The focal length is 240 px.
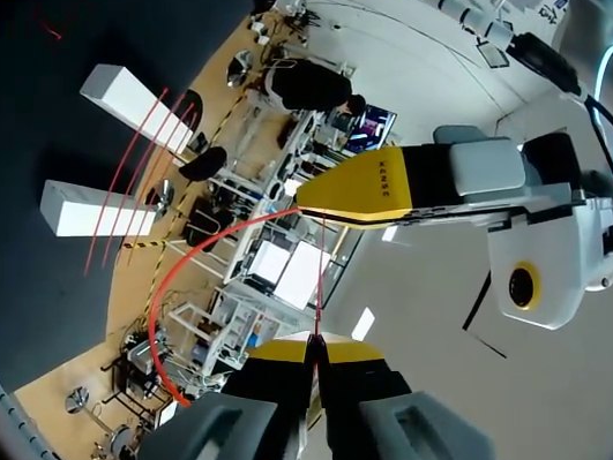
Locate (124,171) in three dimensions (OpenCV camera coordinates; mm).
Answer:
(-442, -140, 454)

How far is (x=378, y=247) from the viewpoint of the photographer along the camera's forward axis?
512.9 cm

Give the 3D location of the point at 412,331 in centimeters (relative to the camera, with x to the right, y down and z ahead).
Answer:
(112.8, 109.4, 227.0)

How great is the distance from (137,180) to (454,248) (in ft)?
8.864

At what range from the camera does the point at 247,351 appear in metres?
4.418

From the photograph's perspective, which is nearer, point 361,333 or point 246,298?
point 361,333

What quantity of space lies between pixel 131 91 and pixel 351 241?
6421mm

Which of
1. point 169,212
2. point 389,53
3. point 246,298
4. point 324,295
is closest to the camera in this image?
point 169,212

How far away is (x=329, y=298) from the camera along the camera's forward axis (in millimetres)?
6393

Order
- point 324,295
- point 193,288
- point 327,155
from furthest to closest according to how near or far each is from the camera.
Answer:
1. point 324,295
2. point 327,155
3. point 193,288

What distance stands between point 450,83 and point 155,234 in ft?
11.336

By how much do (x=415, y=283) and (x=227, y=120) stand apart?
284.6 cm

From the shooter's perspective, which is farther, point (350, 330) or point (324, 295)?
point (324, 295)

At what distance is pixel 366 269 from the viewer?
5090 mm

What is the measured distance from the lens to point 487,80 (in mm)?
1628

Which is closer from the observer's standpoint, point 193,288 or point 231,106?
point 231,106

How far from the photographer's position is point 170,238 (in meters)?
2.131

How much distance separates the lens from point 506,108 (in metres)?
1.799

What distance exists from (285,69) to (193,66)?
1.291 metres

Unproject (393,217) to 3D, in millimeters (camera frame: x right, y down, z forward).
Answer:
(37, -5, 99)

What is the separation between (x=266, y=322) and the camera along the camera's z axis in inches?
181.63

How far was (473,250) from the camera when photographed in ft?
6.216

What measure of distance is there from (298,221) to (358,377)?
3.383 metres
